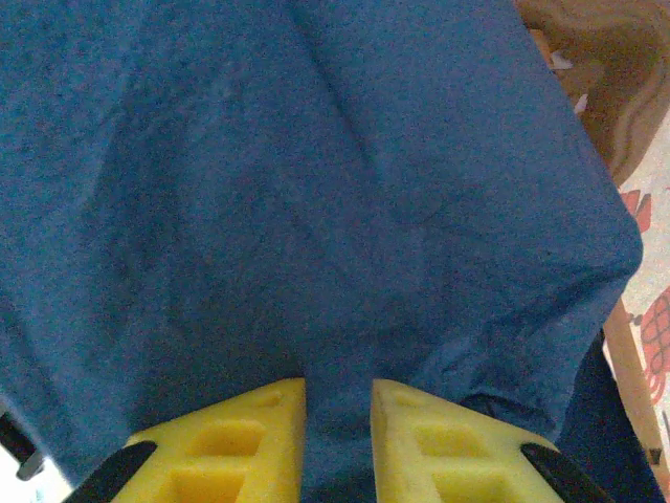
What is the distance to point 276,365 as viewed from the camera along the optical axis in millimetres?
95

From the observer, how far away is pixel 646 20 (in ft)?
0.66

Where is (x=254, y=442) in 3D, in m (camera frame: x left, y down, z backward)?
(0.014, 0.034, -0.072)

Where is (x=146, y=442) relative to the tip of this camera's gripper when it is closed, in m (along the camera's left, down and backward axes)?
(0.031, -0.004, 0.030)

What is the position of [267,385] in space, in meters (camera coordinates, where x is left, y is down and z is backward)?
(0.014, 0.028, -0.086)

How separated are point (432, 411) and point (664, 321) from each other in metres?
0.27

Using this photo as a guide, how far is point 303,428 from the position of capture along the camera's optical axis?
8.7 cm

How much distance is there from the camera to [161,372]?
0.09 meters

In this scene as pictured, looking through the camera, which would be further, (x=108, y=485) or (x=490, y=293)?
(x=490, y=293)

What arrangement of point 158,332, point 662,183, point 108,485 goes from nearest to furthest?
point 108,485, point 158,332, point 662,183

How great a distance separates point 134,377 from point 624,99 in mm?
262

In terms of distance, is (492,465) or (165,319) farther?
(165,319)

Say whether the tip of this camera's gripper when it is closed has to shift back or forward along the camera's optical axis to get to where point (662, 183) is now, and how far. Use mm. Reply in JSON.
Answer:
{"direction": "forward", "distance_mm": 145}

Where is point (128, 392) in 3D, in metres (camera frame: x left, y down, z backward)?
(0.043, 0.030, -0.086)

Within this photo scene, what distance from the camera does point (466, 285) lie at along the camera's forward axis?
0.334 feet

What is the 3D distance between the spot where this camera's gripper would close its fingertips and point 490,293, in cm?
4.5

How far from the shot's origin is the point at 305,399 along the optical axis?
9.3cm

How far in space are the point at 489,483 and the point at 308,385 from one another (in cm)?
4.8

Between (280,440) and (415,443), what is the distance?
0.02 meters

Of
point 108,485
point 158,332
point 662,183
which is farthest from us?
point 662,183

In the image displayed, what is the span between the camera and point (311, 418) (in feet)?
0.32

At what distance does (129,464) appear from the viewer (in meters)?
0.06

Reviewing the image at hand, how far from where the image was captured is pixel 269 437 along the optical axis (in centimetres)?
6.6

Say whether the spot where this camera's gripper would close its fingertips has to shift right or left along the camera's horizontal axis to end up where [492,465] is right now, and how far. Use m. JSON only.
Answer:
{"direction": "right", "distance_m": 0.022}

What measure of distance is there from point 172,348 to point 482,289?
0.241 ft

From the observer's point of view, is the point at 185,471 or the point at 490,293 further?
the point at 490,293
